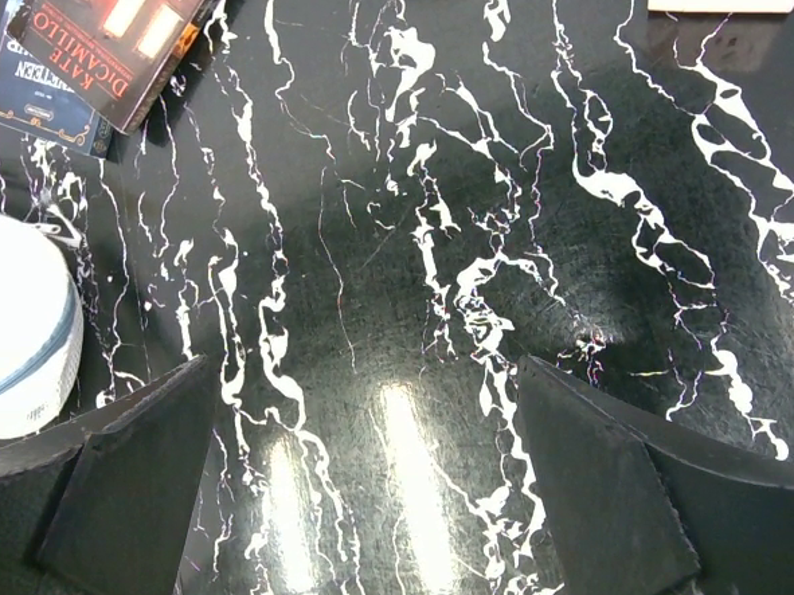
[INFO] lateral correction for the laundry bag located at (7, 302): left 0.254 m
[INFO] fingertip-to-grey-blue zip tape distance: 0.313 m
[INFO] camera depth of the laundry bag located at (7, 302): 0.368 m
